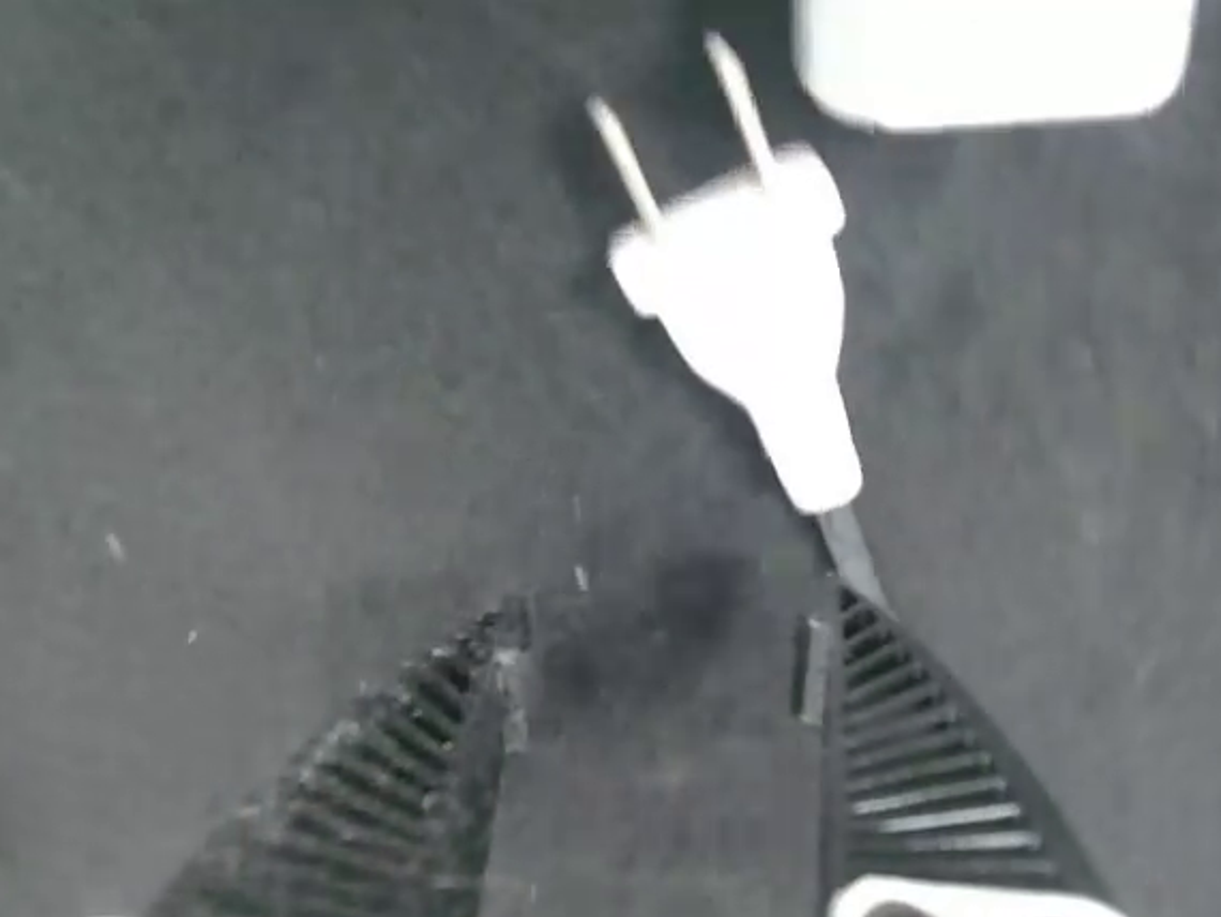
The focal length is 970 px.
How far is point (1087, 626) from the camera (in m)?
0.145
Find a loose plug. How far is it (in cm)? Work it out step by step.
Location: (752, 313)
Endpoints: (667, 330), (836, 236)
Apparent span = sqrt((836 - 667)**2 + (330 - 236)**2) = 193 px
True span ~ 2.1 cm
Distance from the camera = focal length * true span / apparent span = 970 * 2.1 / 193 = 10.6 cm
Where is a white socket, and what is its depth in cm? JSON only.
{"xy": [995, 54], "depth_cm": 9.3}
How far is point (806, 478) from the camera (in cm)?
12.2
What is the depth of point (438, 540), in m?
0.131
